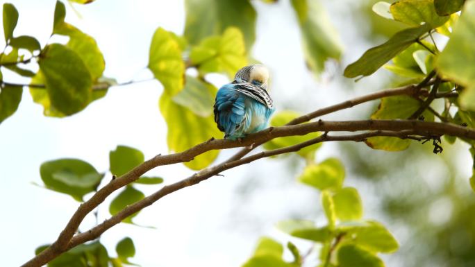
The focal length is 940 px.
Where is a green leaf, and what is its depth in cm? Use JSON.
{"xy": [385, 52], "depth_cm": 78.0}
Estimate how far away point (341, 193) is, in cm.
100.2
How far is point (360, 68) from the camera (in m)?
0.79
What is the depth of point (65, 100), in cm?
92.4
